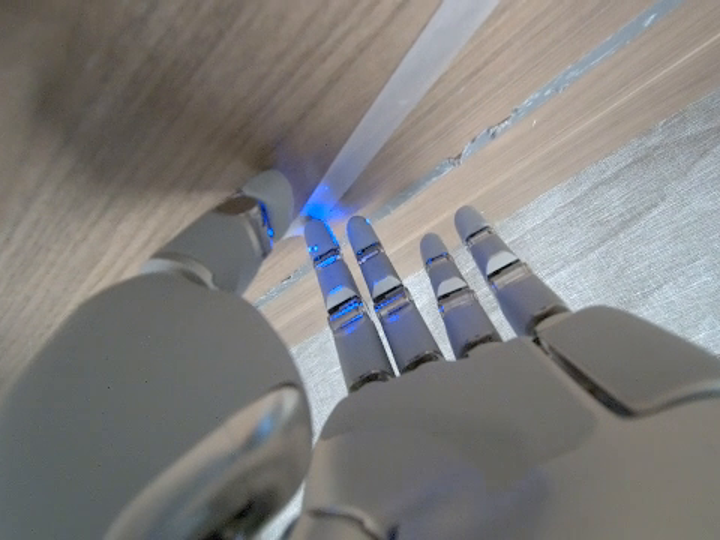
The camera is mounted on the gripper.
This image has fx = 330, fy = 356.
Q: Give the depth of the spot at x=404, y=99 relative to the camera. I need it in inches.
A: 4.9 in
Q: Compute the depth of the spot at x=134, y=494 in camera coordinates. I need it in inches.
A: 1.7 in
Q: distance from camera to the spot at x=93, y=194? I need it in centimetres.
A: 10.4 cm
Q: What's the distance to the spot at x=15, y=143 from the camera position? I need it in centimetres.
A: 8.2 cm
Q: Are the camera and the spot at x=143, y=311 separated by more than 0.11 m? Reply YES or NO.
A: NO
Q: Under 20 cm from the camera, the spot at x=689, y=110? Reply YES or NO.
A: NO
